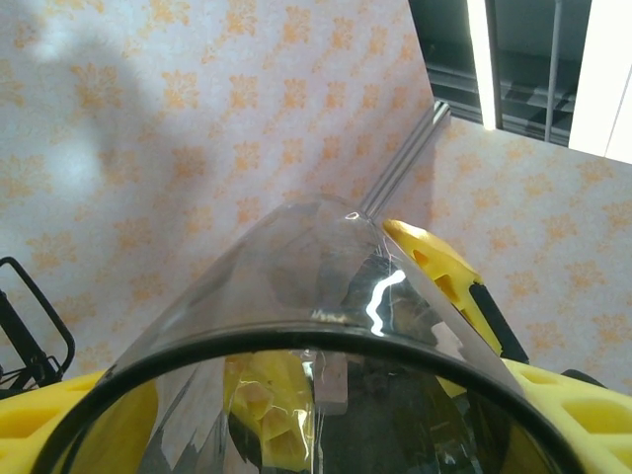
depth of the spot at pixel (382, 61)
Options: 70.3 cm | 32.7 cm
70.3 cm
What's the camera depth reading for the spot at pixel (245, 92)?
Options: 186.6 cm | 347.6 cm | 53.8 cm | 100.1 cm
53.8 cm
Distance between the spot at pixel (245, 92) and the spot at pixel (606, 311) please
Options: 93.1 cm | 32.1 cm | 45.8 cm | 65.3 cm
65.3 cm
